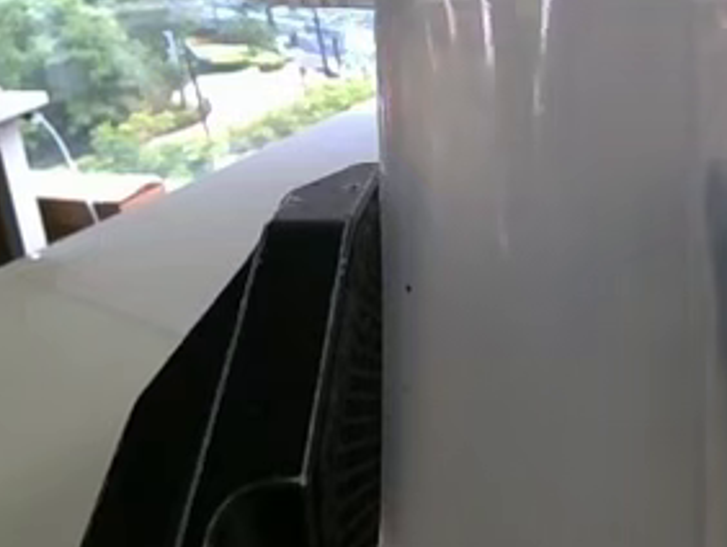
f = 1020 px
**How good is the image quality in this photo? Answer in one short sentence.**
The image is soft and low-resolution, with a bright, washed-out background.

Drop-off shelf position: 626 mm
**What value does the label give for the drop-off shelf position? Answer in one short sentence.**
The drop-off shelf position is 626 mm.

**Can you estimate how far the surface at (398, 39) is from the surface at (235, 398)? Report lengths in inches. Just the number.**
1.3

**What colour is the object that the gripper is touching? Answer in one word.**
Grey

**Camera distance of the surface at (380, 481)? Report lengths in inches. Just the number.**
3.6

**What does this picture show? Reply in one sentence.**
A black, angular gripper finger rests against a large, smooth, greyish object beside a pale surface, with greenery and a paved area outside in the background.

